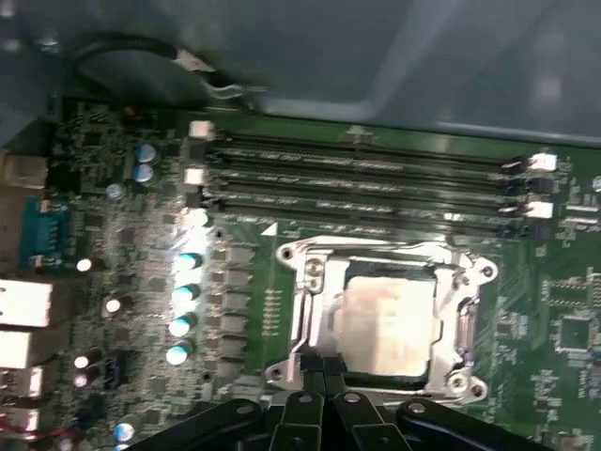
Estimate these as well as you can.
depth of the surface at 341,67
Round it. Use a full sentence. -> Along the camera's viewing axis, the surface at 341,67 is 0.13m out.
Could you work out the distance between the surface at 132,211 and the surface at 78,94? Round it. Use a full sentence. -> The Euclidean distance from the surface at 132,211 to the surface at 78,94 measures 0.06m.
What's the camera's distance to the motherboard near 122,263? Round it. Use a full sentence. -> Judging by eye, the motherboard near 122,263 is 0.17m from the camera.
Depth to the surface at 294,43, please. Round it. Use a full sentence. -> The surface at 294,43 is at a depth of 0.12m.
